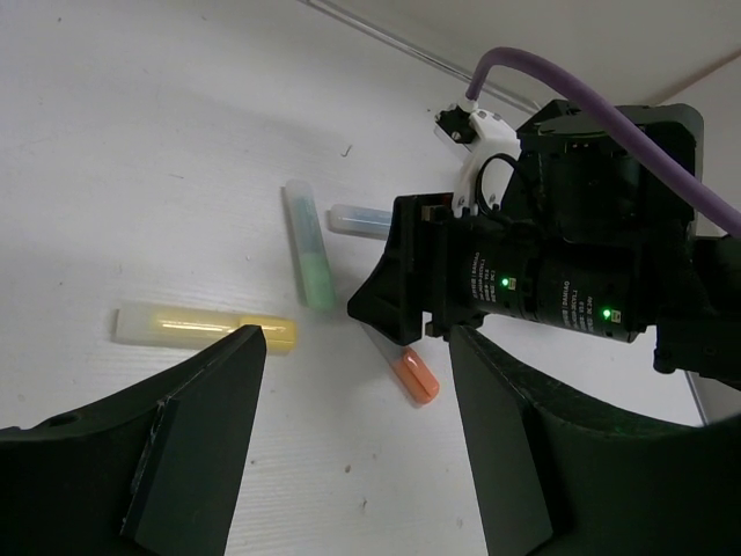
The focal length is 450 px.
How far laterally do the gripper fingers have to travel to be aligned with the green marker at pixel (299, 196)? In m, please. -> The sideways correction needed to align the end effector with the green marker at pixel (299, 196) is 0.057 meters to the left.
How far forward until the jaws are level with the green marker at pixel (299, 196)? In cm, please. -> Only counting the approach direction, the green marker at pixel (299, 196) is forward of the fingertip plane by 22.0 centimeters.
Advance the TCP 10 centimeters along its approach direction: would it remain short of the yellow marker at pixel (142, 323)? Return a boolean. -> False
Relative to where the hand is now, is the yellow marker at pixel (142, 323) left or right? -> To reach the yellow marker at pixel (142, 323), the hand has to go left.
